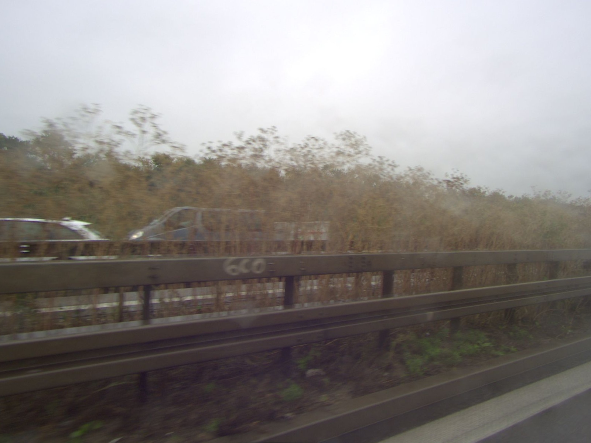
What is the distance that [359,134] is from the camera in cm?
444

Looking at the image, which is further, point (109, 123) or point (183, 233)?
point (183, 233)

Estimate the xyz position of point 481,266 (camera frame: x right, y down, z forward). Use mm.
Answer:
(3012, 700, 6064)

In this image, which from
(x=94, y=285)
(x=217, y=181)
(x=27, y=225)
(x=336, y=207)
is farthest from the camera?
(x=336, y=207)

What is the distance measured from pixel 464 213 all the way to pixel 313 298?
2.84 meters

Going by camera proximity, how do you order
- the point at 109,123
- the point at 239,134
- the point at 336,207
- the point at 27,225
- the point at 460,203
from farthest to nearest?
the point at 460,203, the point at 336,207, the point at 239,134, the point at 109,123, the point at 27,225

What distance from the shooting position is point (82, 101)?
9.78 ft

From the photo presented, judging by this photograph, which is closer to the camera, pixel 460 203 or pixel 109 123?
pixel 109 123

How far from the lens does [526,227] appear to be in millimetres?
6235

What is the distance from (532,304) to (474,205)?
191cm

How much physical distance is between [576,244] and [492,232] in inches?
118

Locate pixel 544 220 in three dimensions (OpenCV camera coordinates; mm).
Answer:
(4353, -20, 6604)

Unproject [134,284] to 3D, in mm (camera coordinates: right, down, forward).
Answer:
(-1163, 437, 2573)

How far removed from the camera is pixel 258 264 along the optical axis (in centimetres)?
315

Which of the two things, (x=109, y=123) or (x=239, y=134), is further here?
(x=239, y=134)

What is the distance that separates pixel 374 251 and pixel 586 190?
27.1 ft

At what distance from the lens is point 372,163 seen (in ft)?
15.2

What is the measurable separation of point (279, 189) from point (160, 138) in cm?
126

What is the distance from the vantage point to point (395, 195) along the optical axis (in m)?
4.23

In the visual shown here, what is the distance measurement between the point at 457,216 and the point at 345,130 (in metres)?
2.02

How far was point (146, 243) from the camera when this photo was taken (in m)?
3.24

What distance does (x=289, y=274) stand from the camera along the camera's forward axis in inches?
134

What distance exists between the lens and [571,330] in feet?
17.3
